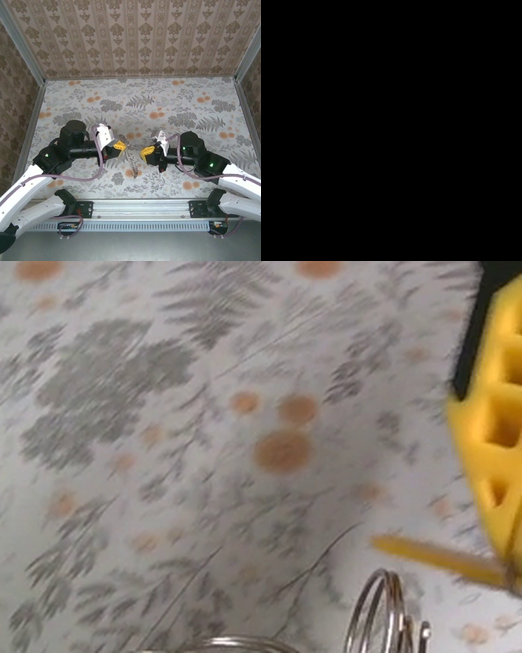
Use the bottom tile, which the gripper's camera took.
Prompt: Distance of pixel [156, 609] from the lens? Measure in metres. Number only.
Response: 0.424

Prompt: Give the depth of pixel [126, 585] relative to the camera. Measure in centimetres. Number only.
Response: 43.7

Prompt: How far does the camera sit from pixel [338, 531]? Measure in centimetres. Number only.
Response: 44.5

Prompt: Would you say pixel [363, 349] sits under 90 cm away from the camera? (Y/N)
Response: Y

